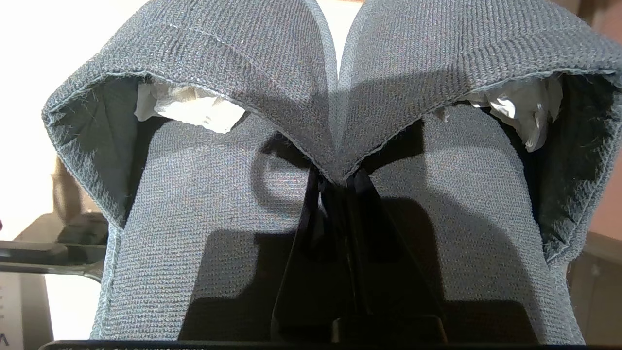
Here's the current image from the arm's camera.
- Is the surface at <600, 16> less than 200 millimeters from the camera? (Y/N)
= N
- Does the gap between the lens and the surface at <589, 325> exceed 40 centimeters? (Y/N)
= Y
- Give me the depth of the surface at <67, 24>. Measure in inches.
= 19.6
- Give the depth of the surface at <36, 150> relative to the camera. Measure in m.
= 0.525
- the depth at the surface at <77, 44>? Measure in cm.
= 50.2
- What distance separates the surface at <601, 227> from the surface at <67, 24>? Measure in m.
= 0.855
